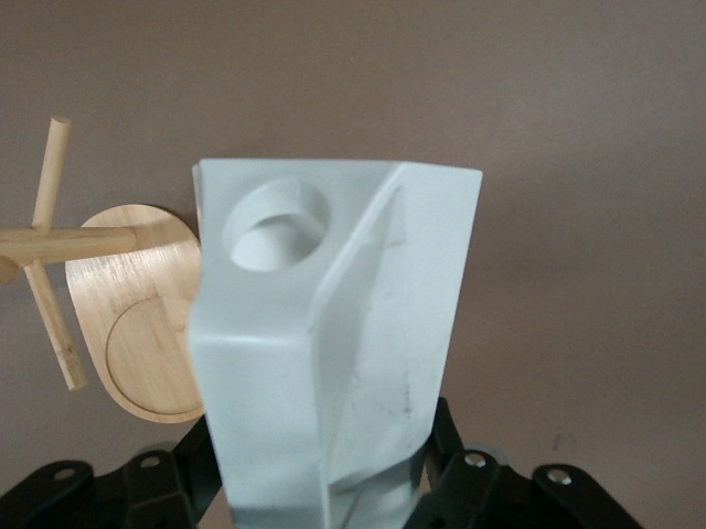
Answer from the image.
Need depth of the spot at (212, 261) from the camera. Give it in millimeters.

85

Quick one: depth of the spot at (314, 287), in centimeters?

8.1

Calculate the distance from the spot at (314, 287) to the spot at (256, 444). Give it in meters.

0.039

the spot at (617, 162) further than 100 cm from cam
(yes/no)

No

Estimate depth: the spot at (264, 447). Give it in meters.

0.093

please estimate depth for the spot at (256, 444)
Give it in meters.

0.093

